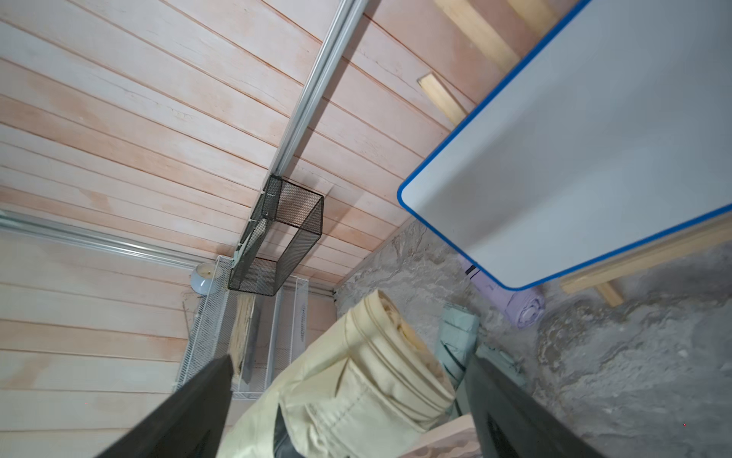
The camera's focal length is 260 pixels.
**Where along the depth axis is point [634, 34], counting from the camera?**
around 18cm

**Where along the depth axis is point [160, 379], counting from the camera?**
around 68cm

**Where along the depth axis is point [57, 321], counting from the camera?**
around 65cm

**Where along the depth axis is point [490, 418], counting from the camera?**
around 8cm

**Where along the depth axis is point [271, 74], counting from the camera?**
around 46cm

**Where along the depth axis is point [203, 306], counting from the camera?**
around 76cm

